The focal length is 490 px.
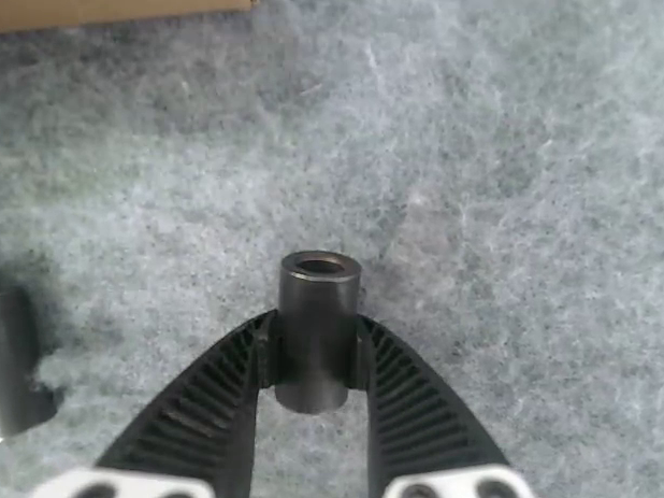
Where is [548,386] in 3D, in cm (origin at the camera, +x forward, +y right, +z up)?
(13.6, 6.0, -3.8)

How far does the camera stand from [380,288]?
13.1 centimetres

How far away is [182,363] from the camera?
13.2cm

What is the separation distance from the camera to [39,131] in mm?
122

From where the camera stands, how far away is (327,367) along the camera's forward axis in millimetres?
114

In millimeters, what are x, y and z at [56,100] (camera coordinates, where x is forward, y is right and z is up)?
(121, -68, 37)

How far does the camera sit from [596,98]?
12.6cm

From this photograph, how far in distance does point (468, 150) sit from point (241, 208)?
0.201 feet

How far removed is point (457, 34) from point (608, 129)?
4.7cm

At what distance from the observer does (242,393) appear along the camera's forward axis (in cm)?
9.7

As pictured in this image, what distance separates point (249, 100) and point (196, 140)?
0.017 meters

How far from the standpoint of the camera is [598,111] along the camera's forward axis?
0.126m

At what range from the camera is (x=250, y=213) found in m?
0.127

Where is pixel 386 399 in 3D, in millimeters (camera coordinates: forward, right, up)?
(95, 11, -29)

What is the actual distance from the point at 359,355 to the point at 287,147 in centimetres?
5.5

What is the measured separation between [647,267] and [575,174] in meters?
0.033

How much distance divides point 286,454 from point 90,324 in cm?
6.4

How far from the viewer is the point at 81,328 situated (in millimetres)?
129
